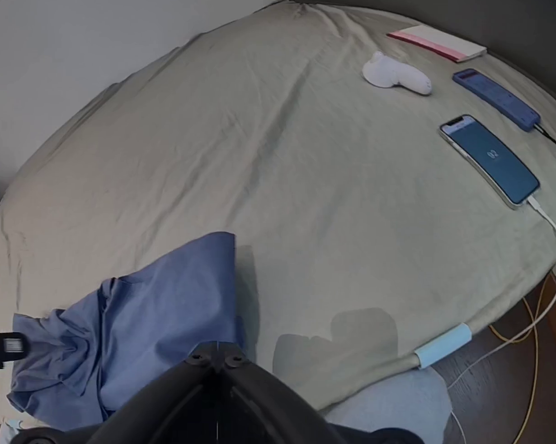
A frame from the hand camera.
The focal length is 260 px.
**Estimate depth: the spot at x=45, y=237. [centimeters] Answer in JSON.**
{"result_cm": 43.1}

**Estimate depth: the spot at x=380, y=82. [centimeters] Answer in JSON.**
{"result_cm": 39.0}

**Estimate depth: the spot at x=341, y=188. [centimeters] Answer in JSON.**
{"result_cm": 29.0}

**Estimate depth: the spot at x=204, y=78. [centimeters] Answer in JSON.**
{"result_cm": 62.2}

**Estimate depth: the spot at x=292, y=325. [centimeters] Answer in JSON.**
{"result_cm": 21.7}

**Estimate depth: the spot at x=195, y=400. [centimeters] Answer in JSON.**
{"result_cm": 6.6}

